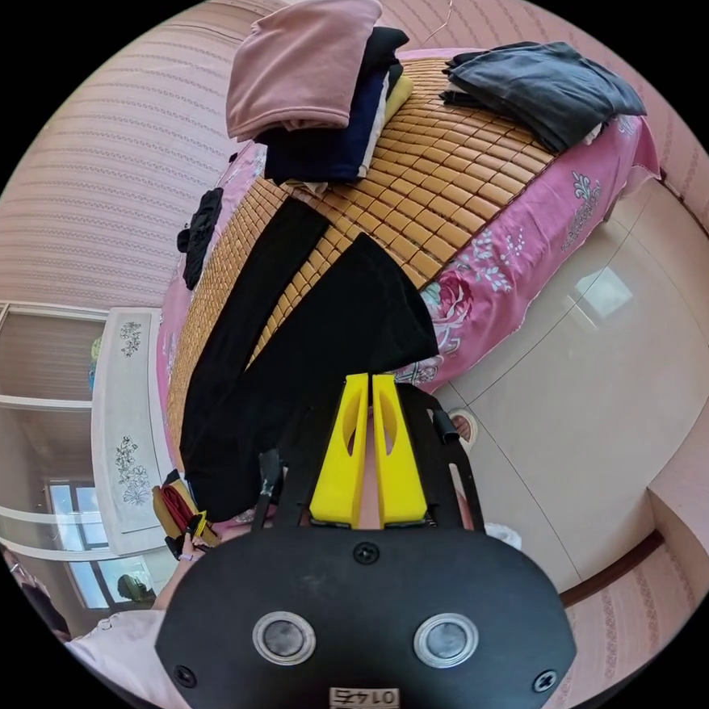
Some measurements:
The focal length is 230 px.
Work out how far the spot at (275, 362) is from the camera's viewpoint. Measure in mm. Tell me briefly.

I'd estimate 422 millimeters.

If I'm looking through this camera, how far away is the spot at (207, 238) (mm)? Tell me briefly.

The camera is 972 millimeters from the spot at (207, 238).

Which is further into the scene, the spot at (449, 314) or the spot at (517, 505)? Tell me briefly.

The spot at (517, 505), I'd say.

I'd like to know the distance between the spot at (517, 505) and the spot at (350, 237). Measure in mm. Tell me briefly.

Roughly 978 millimeters in a straight line.

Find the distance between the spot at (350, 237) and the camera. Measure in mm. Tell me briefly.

I'd say 357 millimeters.

